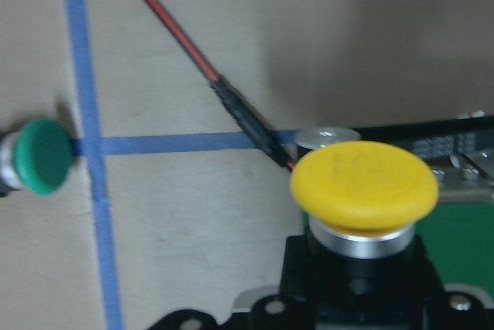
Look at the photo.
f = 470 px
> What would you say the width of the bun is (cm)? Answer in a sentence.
This photo doesn't show any bun.
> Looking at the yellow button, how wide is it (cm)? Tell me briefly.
About 4.4 cm across.
